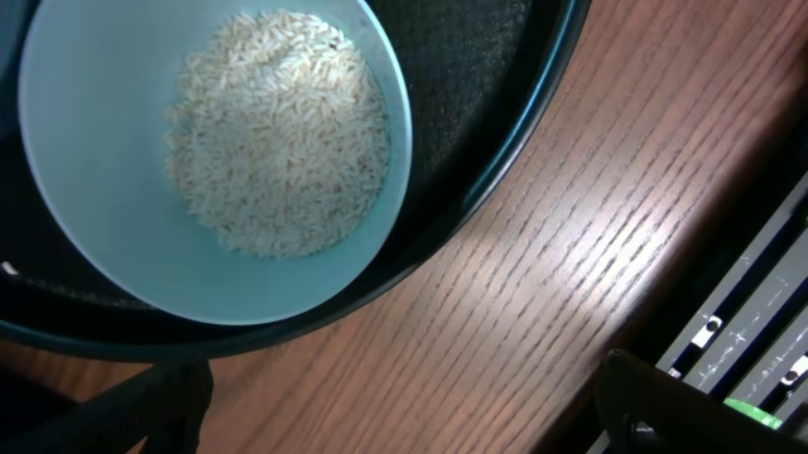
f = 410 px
If the gripper kept going straight, would its path pass the shallow black tray at column 484, row 49 more than 0.03 metres away? Return JSON.
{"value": true}
Do the jaws appear to the left of the bowl at column 107, row 48? Return JSON.
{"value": false}
